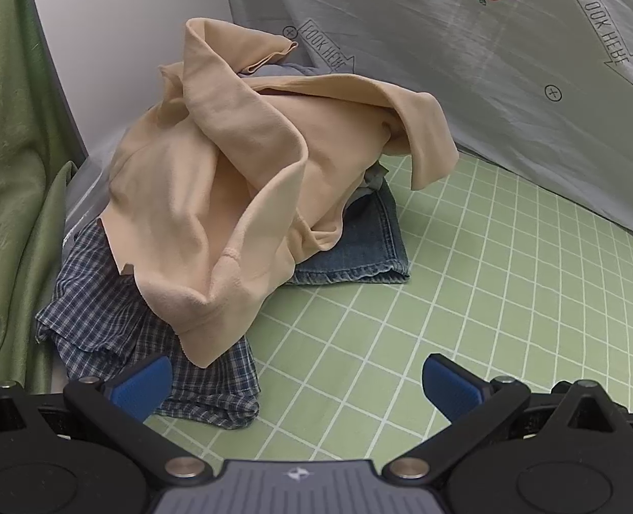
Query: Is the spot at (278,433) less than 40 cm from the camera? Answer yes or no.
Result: Yes.
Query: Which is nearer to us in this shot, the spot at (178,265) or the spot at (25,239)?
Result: The spot at (178,265).
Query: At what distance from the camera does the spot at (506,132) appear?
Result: 55.0 cm.
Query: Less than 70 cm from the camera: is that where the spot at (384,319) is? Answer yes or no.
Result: Yes.
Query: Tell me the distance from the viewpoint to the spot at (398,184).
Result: 53.4 cm.
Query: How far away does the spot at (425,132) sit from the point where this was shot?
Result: 34.1 cm.
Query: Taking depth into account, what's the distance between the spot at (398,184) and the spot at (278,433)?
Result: 38.1 cm.
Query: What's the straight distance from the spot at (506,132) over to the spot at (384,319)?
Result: 40.7 cm.
